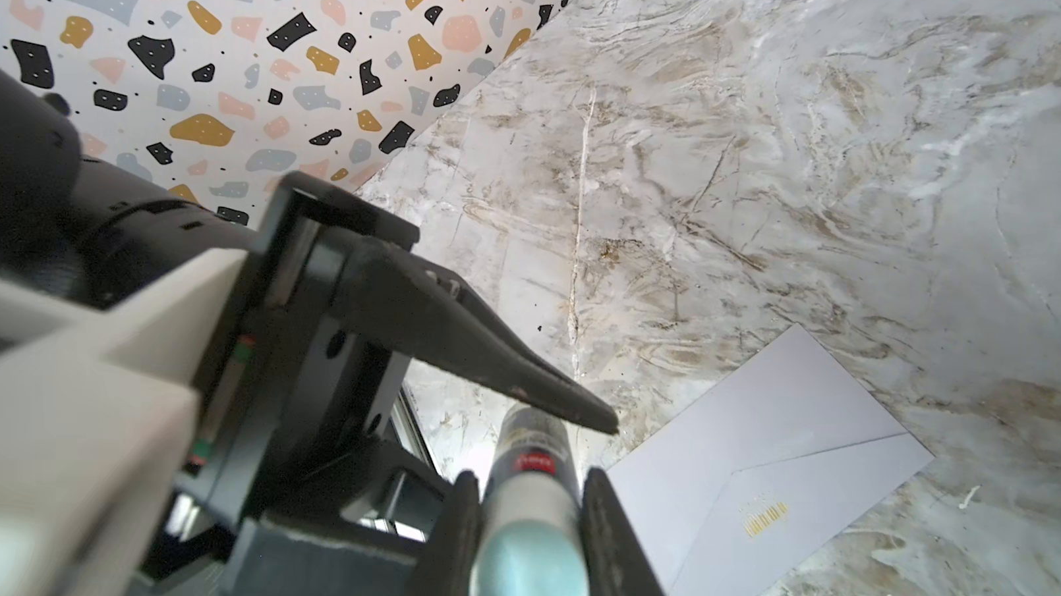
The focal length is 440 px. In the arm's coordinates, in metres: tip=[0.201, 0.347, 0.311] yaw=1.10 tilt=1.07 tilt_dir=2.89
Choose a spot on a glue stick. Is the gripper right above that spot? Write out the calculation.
Glue stick: at (528, 465)
Where the gripper would land: (526, 493)
Gap right in the image ≈ 0.000 m
Gap up in the image ≈ 0.005 m
Image right, in the arm's axes = (cos(yaw), sin(yaw)) = (cos(1.10), sin(1.10)) = (0.454, 0.891)
Image up, in the arm's axes = (-sin(yaw), cos(yaw)) = (-0.891, 0.454)
Move = gap right · image right + gap up · image up = 0.000 · (0.454, 0.891) + 0.005 · (-0.891, 0.454) = (-0.004, 0.002) m
New position = tip + move = (0.201, 0.347) + (-0.004, 0.002) = (0.197, 0.349) m
Distance to move = √((-0.004)² + 0.002²) = 0.004 m
Lined up (within 0.02 m)? 0.004 < 0.02, so yes
